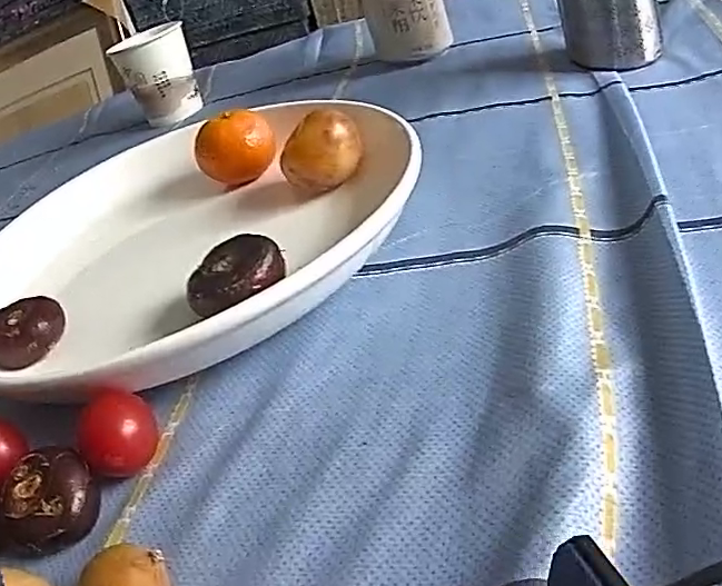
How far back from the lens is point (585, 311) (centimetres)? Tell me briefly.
From where the picture was taken, point (585, 311) is about 23.4 cm away.

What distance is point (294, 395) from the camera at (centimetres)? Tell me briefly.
From the viewpoint of this photo, point (294, 395) is 24.2 cm away.

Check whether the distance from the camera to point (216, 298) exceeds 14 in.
no

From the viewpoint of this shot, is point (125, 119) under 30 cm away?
no

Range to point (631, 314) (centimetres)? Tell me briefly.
Relative to the camera, point (631, 314) sits at a depth of 22.7 cm.

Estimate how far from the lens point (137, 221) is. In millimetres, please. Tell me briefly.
Point (137, 221) has a depth from the camera of 396 mm.

